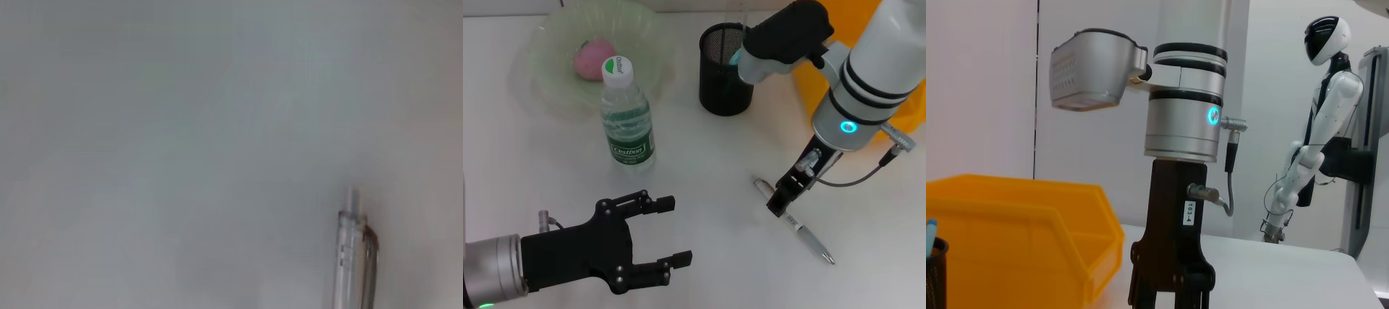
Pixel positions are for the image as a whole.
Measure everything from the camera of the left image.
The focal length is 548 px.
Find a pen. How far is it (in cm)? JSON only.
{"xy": [351, 272], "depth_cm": 20.7}
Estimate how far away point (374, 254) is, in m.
0.208
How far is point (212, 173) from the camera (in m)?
0.217
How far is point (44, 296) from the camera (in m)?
0.215
